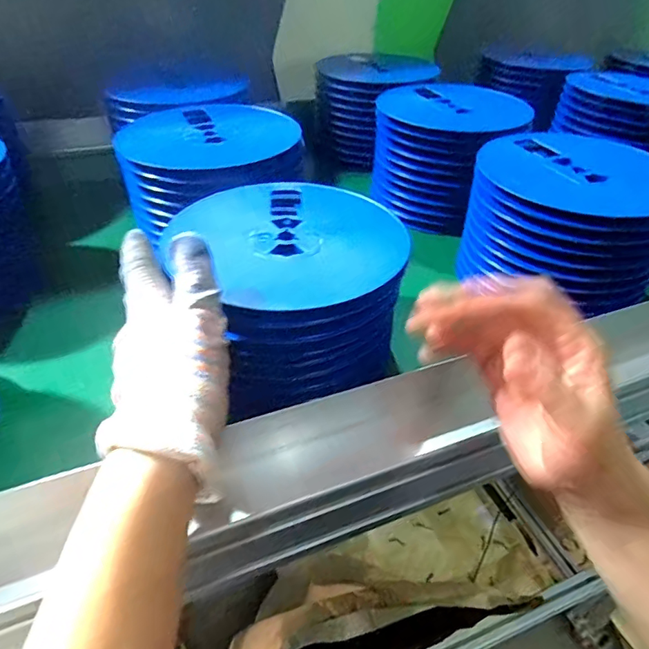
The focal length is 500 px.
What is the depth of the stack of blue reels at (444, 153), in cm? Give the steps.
Opposite edges: (375, 128), (532, 128)
Real size: about 18.9 cm
Size in pixels = 532 - 375 = 157 px
Depth = focal length * real size / size in pixels = 500 * 18.9 / 157 = 60.2 cm
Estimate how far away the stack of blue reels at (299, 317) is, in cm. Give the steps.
Opposite edges: (157, 252), (411, 252)
Real size: about 19.5 cm
Size in pixels = 411 - 157 = 254 px
Depth = focal length * real size / size in pixels = 500 * 19.5 / 254 = 38.4 cm
